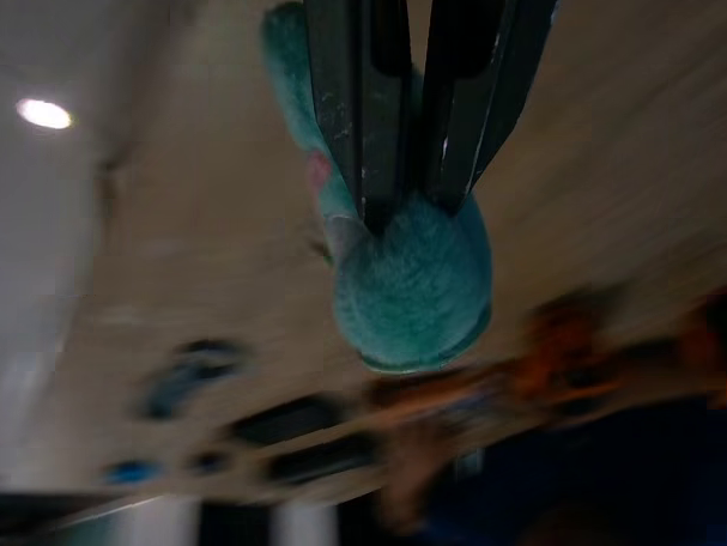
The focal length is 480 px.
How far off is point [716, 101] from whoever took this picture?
30.1 cm.
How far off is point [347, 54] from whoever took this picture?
6.8 cm.
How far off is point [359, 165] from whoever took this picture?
8.0 cm.
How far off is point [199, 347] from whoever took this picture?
49.5 cm.
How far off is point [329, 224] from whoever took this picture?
11.2 cm.
